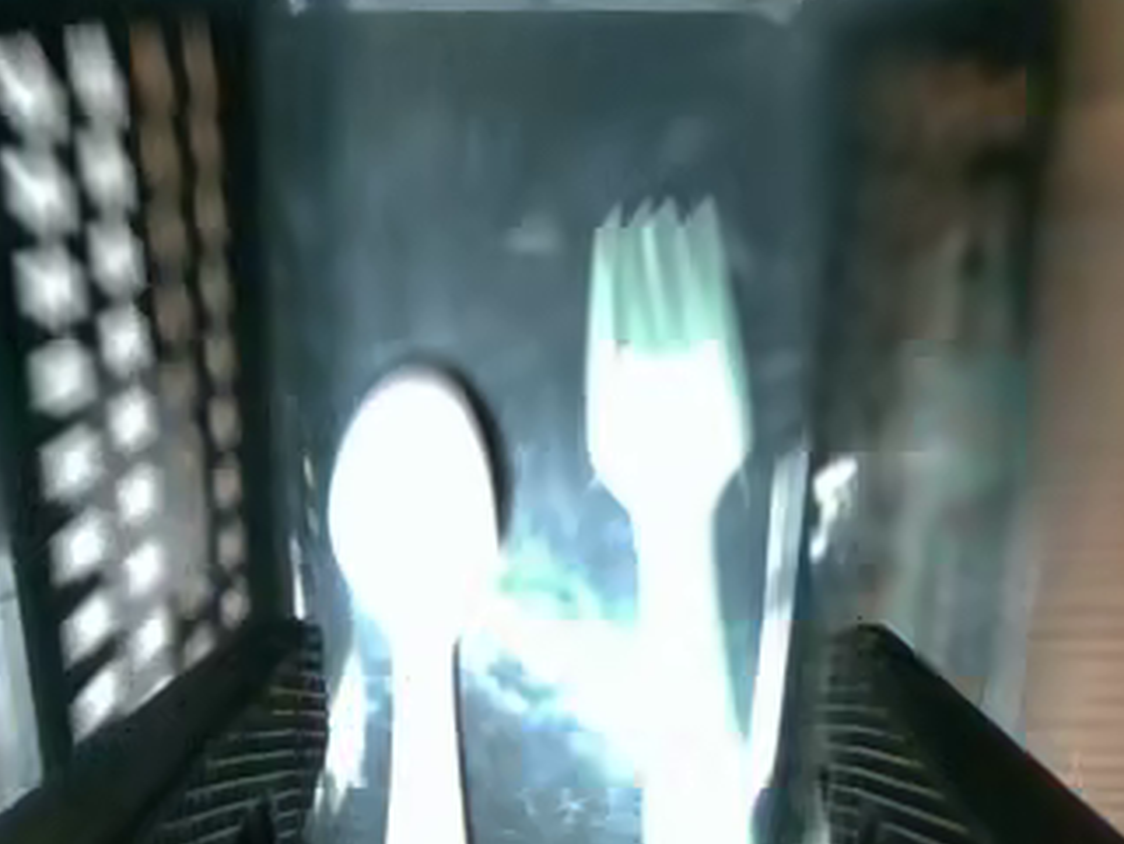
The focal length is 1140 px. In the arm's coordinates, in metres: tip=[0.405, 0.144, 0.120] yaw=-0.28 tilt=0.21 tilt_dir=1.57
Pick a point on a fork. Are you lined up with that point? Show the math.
Fork: at (667, 390)
Where the gripper would land: (611, 324)
Error right in the picture ≈ 0.011 m
Error up in the picture ≈ -0.013 m
Picture right, in the arm's axes = (cos(yaw), sin(yaw)) = (cos(-0.28), sin(-0.28)) = (0.961, -0.276)
Picture up, in the arm's axes = (-sin(yaw), cos(yaw)) = (0.276, 0.961)
Move = error right × picture right + error up × picture up = 0.011 × (0.961, -0.276) + (-0.013) × (0.276, 0.961) = (0.007, -0.016) m
Goal = tip + move = (0.405, 0.144) + (0.007, -0.016) = (0.412, 0.128) m
Length of the move = √(0.007² + (-0.016)²) = 0.017 m
Lined up (within 0.02 m)? 0.017 < 0.02, so yes
